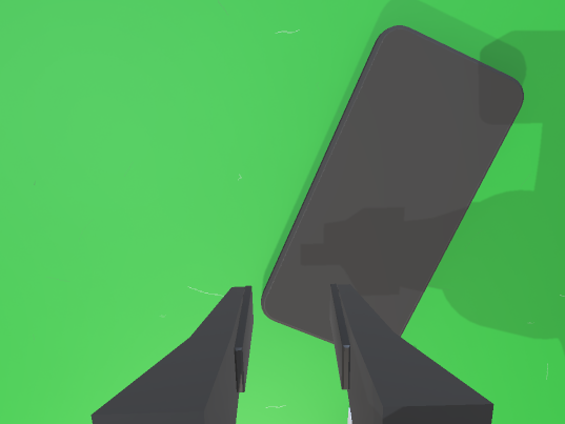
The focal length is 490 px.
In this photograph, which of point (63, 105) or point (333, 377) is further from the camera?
point (333, 377)

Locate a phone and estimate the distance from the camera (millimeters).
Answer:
(392, 182), 224 millimeters

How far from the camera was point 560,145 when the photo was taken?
229 millimetres

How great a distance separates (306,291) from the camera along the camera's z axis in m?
0.237

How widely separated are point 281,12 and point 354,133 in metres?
0.062

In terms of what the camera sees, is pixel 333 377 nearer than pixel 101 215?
No

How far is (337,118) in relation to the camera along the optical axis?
226mm

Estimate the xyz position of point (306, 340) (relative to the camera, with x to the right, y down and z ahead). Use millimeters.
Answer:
(13, 66, 252)

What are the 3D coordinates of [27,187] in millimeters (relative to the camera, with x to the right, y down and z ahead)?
(-120, -11, 233)

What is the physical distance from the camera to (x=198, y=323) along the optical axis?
0.820ft

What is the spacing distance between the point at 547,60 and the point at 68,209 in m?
0.234

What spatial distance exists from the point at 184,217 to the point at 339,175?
0.253 ft

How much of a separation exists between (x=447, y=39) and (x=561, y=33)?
0.052 m

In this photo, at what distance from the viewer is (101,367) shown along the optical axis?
0.256 metres

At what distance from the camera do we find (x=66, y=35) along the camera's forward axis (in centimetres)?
21.7

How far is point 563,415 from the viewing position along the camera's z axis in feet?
0.866

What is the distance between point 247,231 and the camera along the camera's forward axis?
23.8cm
